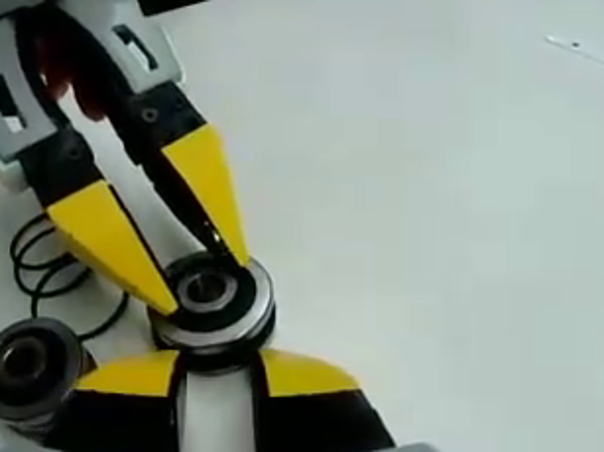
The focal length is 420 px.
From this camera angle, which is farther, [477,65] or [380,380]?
[477,65]

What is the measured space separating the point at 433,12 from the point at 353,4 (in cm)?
10.5

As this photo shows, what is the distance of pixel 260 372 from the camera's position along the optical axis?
10.4 centimetres

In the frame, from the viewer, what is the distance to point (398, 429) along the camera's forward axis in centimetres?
11.1

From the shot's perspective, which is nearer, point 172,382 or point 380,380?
point 172,382

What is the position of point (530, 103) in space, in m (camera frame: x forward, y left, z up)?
(0.253, -0.165, 0.076)

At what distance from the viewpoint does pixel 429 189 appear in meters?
0.192

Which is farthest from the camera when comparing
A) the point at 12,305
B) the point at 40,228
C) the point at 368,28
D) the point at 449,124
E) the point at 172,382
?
the point at 368,28

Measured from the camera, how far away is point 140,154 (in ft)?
0.440

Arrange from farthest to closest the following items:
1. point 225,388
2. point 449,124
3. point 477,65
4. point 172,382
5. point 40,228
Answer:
point 477,65, point 449,124, point 40,228, point 225,388, point 172,382

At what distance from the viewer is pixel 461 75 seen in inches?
11.45

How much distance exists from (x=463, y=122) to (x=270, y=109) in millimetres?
124

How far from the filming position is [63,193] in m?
0.106

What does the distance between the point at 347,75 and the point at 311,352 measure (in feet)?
0.748

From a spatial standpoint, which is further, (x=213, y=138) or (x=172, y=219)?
(x=172, y=219)

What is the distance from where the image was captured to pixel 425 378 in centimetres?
12.3

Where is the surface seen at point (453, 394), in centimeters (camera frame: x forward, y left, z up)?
(11.8, -4.9, -5.3)

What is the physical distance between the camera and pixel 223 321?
0.398 ft

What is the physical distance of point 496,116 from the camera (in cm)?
24.2

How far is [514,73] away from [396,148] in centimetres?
16.3

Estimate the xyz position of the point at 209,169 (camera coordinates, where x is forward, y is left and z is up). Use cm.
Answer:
(13.0, 2.9, 1.8)

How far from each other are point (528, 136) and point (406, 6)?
31.9 centimetres

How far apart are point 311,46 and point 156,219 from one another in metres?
0.248
